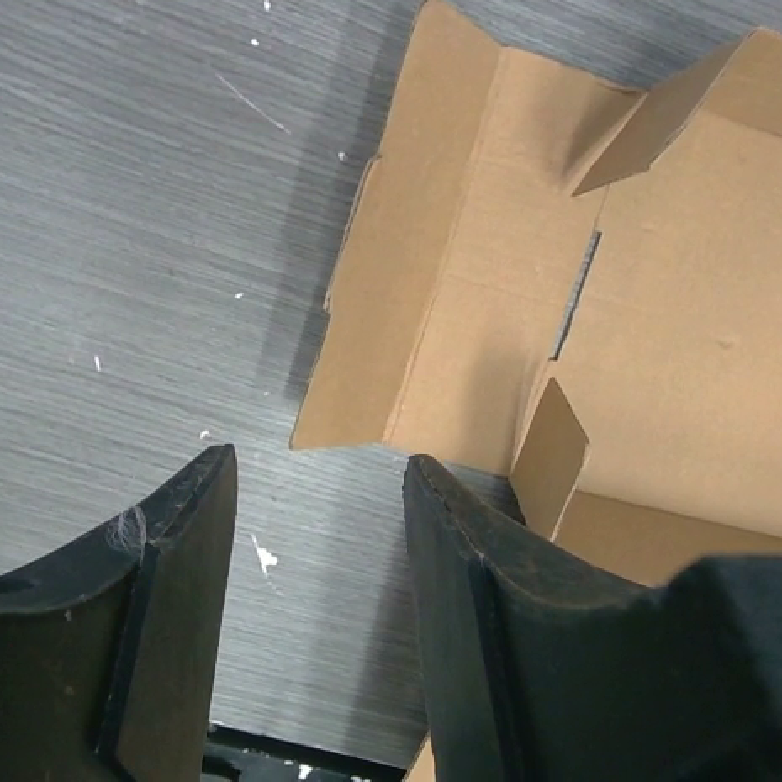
How far to go forward till I'm level with the box located at <594, 301>? Report lengths in meters. Use a full sentence. -> The approach depth from the fingertips to the box located at <594, 301> is about 0.14 m.
Is the box located at <594, 301> left or right of the gripper, and by how much? Report lengths in meters. Use a full sentence. -> Compared with the fingertips, the box located at <594, 301> sits off to the side by 0.12 m right.
